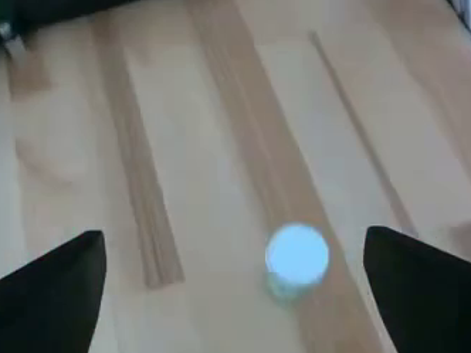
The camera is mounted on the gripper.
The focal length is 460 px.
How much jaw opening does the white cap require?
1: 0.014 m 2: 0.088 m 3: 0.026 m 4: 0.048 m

3

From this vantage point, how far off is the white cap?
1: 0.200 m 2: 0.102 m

1

